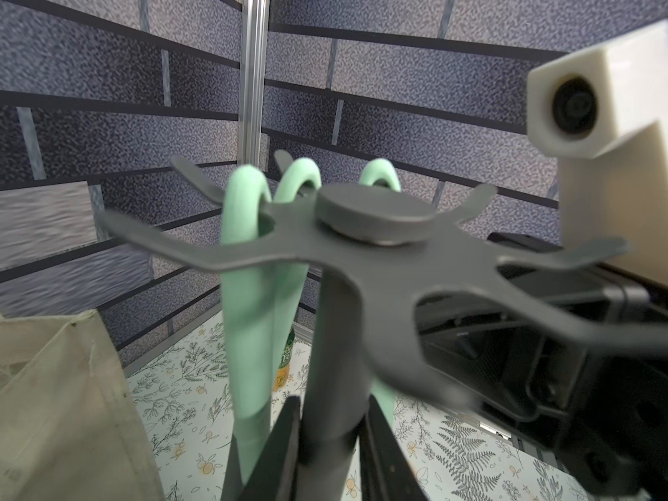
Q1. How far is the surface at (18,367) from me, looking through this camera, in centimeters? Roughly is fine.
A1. 15

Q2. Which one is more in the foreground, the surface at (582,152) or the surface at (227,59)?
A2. surface at (582,152)

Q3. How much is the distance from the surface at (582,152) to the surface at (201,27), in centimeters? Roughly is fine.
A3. 54

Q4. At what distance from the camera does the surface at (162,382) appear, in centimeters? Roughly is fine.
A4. 45

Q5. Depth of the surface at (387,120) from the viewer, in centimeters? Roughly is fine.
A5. 48

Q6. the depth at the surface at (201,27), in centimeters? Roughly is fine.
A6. 44

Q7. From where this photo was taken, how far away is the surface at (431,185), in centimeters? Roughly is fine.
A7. 48

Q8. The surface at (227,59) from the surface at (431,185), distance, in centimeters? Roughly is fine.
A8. 42

